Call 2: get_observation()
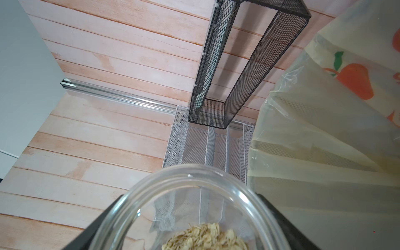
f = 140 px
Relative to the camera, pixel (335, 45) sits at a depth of 6.5 inches.
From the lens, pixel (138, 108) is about 25.4 inches away.
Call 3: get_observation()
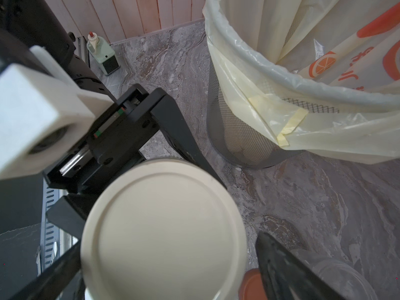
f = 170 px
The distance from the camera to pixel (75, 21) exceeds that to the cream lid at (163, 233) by 16.1 inches.
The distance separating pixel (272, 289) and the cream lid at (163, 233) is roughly 2.3 inches.
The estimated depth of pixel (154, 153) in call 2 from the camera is 22.0 inches.
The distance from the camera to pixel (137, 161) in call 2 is 21.1 inches.
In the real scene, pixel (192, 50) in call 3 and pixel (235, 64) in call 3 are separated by 16.6 inches, point to point.
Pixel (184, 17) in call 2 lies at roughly 14.8 inches from the camera.
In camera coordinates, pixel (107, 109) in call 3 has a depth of 4.8 inches.
